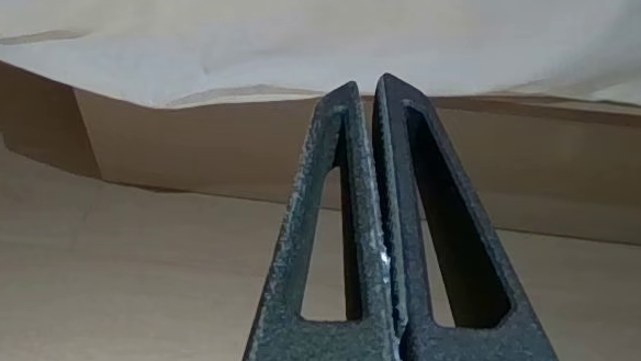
Point (37, 306) further away than point (259, 97)?
A. No
B. Yes
Answer: B.
depth from camera for point (142, 6)
A. 282 centimeters
B. 557 centimeters
C. 143 centimeters
D. 72 centimeters
Answer: D.
Which lies at the greater depth: point (496, 113) or point (330, 68)?
A. point (330, 68)
B. point (496, 113)
Answer: B.
Say the depth of point (142, 32).
A. 74 centimeters
B. 26 centimeters
C. 44 centimeters
Answer: A.
How far is it from point (142, 6) over to point (37, 306)?
A. 65 centimeters
B. 148 centimeters
C. 43 centimeters
D. 98 centimeters
Answer: C.
What's the camera's distance to point (54, 46)?
A. 44 centimeters
B. 77 centimeters
C. 25 centimeters
D. 135 centimeters
Answer: B.
